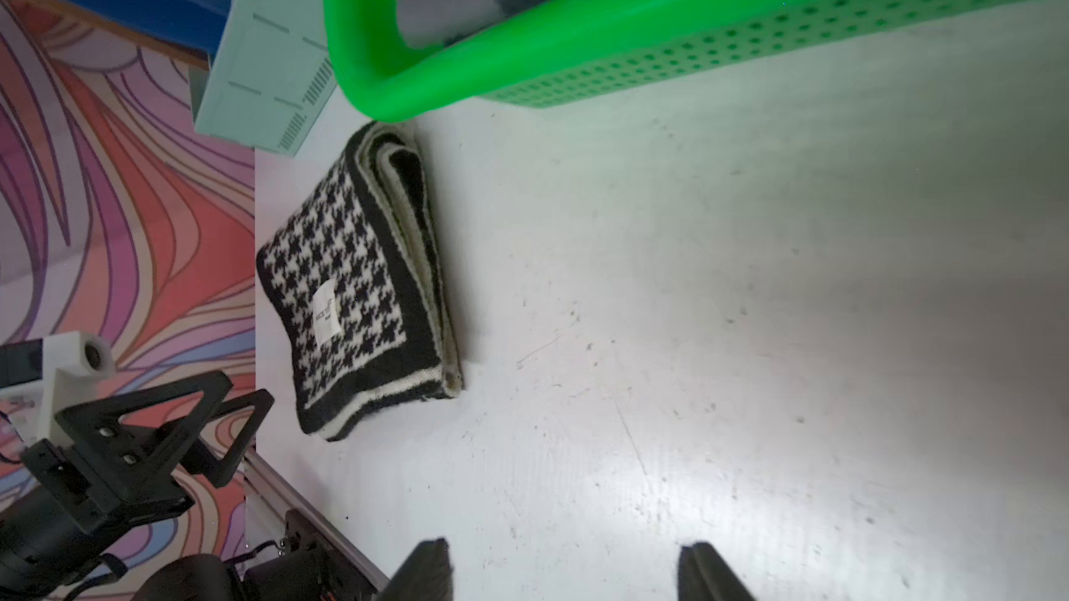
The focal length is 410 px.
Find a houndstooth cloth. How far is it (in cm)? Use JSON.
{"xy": [347, 265], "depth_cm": 30.7}
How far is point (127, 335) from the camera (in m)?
0.544
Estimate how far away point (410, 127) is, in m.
0.331
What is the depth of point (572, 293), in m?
0.232
